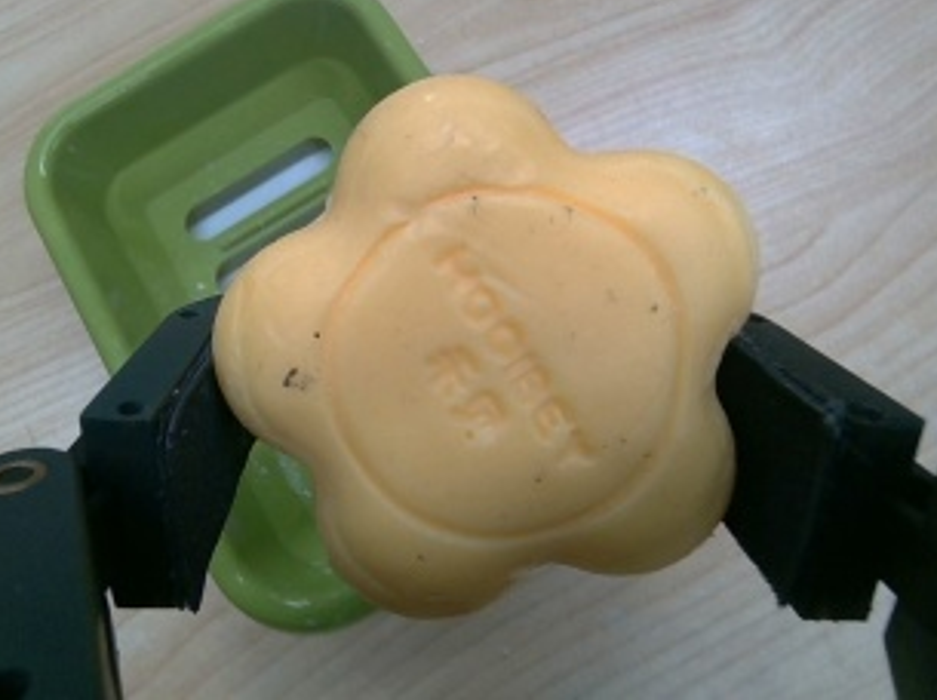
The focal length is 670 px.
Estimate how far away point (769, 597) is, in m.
0.15
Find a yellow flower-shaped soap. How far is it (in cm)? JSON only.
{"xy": [471, 336], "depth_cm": 6.0}
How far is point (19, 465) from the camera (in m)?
0.07
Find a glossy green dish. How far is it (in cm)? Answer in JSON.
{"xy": [204, 136], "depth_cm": 17.0}
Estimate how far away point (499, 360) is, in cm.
6.0
